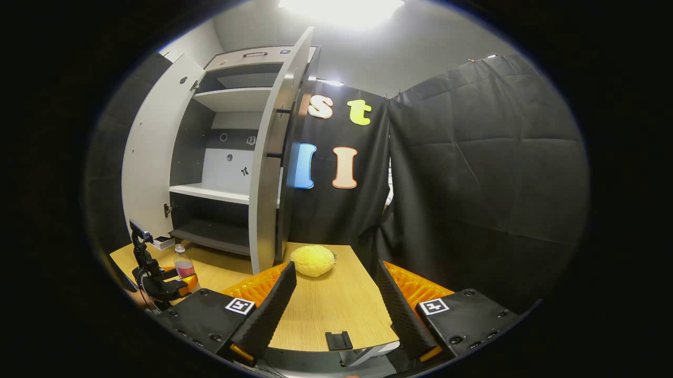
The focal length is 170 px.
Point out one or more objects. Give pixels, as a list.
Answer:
- bottle (183, 266)
- small black clip (338, 341)

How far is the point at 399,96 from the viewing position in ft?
3.205

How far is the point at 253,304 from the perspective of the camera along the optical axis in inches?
2.53

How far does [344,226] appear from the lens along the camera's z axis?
1.100 metres

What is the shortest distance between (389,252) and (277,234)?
784mm

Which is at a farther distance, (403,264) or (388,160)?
(388,160)

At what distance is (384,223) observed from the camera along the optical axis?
1.114 meters

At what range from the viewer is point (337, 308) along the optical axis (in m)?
0.459

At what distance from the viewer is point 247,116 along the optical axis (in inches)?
27.55

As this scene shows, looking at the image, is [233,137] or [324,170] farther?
[324,170]

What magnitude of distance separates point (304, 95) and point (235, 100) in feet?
1.208

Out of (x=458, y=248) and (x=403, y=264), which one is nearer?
(x=458, y=248)

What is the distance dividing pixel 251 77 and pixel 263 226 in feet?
2.647

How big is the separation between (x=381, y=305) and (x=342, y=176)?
84.3cm

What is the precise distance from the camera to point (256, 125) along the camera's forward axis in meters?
0.720

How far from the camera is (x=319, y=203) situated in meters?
1.029

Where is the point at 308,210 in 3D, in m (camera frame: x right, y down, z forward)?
(-0.172, 0.121, 1.016)

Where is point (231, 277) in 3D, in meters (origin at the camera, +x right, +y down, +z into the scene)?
(-0.416, 0.383, 0.486)
